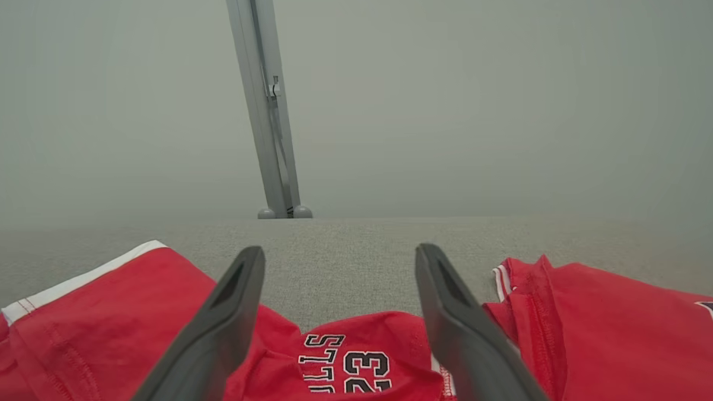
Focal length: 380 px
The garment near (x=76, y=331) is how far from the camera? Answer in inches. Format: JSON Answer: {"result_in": 9.0}
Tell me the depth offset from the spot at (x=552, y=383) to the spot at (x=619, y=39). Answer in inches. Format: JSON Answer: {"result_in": 15.1}
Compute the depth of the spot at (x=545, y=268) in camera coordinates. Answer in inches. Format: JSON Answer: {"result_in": 11.2}
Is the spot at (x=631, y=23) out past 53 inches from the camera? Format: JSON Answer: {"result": false}
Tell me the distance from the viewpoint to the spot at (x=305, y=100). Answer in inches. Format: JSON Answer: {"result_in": 27.5}
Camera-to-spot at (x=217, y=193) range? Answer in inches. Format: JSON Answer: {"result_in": 31.0}
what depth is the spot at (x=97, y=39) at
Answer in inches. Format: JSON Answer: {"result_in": 26.2}
